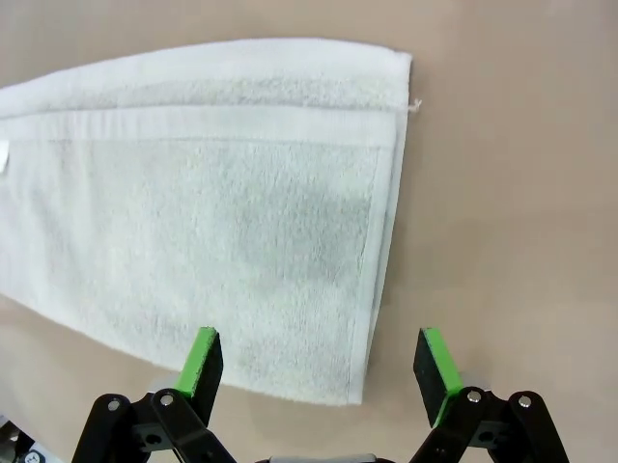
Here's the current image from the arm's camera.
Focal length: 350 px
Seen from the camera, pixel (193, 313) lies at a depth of 20 cm.
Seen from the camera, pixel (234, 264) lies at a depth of 18 cm.
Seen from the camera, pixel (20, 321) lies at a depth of 26 cm.
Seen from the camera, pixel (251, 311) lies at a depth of 19 cm.
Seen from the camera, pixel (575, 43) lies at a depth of 12 cm.
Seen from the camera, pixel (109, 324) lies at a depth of 22 cm.
